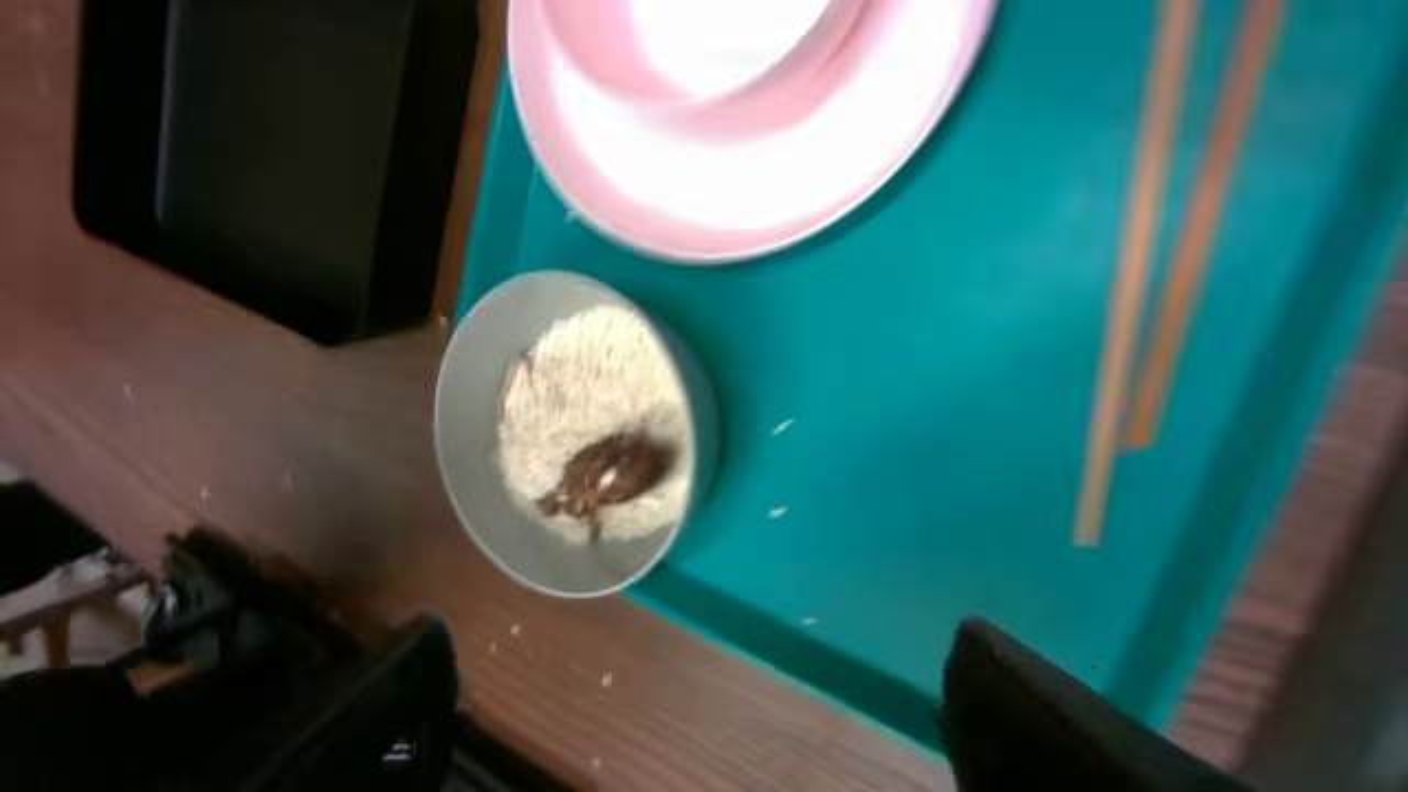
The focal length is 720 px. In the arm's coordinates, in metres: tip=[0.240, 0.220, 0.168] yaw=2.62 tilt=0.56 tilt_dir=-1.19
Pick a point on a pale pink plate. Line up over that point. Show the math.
Pale pink plate: at (711, 185)
Spot straight below the gripper: (917, 452)
Gap right in the image: about -0.075 m
Gap up in the image: about 0.095 m
Image right, in the arm's axes = (cos(yaw), sin(yaw)) = (cos(2.62), sin(2.62)) = (-0.867, 0.498)
Image up, in the arm's axes = (-sin(yaw), cos(yaw)) = (-0.498, -0.867)
Move = gap right * image right + gap up * image up = -0.075 * (-0.867, 0.498) + 0.095 * (-0.498, -0.867) = (0.018, -0.120) m
Target = tip + move = (0.240, 0.220) + (0.018, -0.120) = (0.258, 0.100) m
Distance to move = sqrt(0.018^2 + (-0.120)^2) = 0.121 m
Already lined up (within 0.02 m)? 0.121 >= 0.02, so no
